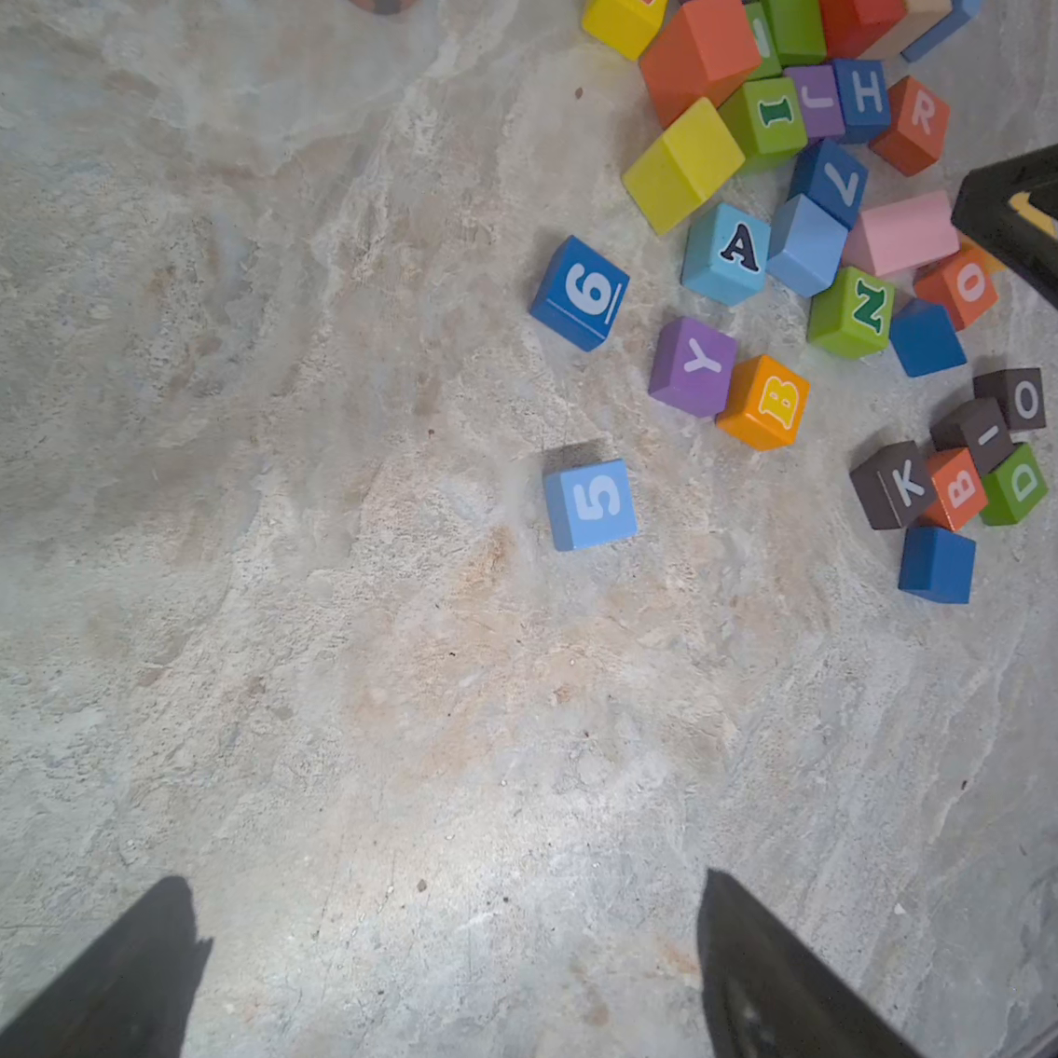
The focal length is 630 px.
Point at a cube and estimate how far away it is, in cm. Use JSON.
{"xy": [692, 158], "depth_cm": 24.4}
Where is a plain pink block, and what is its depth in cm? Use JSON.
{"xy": [902, 237], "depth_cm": 29.6}
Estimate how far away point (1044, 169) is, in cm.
22.1
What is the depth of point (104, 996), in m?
0.069
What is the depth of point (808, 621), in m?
0.294
